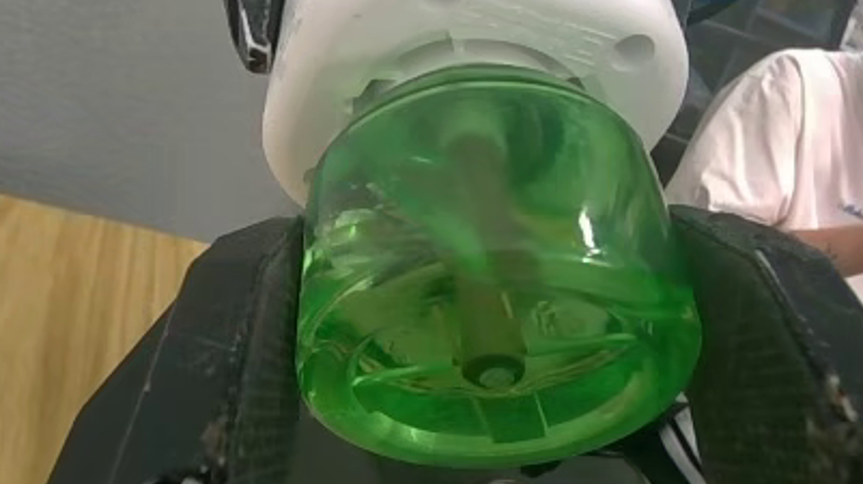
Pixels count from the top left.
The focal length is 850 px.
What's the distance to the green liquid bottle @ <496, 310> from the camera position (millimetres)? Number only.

81

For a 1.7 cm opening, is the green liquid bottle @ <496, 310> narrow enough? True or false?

False

